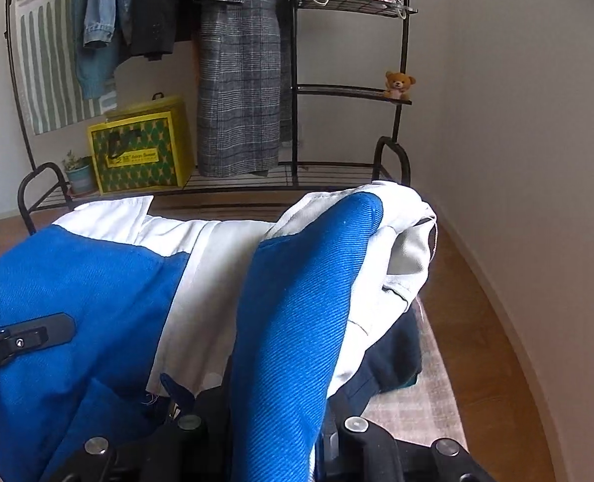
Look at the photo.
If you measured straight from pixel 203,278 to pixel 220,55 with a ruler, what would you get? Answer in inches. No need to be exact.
28 in
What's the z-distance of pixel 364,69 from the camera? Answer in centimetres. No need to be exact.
120 cm
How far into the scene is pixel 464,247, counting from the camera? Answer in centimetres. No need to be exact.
117 cm
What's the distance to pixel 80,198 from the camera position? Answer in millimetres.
1002 mm
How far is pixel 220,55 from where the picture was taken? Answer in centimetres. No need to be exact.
67 cm
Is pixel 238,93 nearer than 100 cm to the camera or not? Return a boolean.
true
